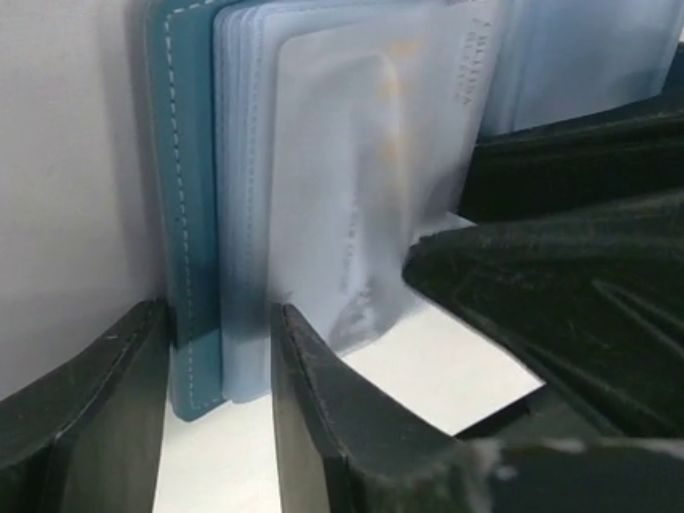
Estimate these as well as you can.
the spot at pixel (178, 462) camera distance - 18.1 cm
3D distance between the spot at pixel (178, 462) and the spot at pixel (144, 286) - 6.3 cm
depth at the spot at pixel (225, 40) - 11.4 cm
z offset the spot at pixel (474, 278) from the spot at pixel (88, 82) - 3.5 cm
